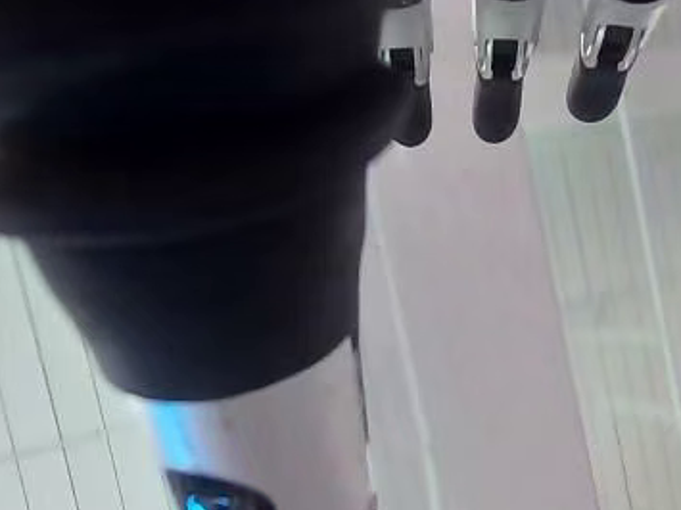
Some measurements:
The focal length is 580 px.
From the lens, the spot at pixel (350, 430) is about 99mm away.
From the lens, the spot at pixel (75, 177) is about 57mm away.
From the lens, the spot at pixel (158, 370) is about 72mm away.
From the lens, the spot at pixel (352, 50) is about 61mm away.
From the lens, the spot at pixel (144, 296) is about 68mm away.
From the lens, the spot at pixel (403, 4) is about 65mm away.
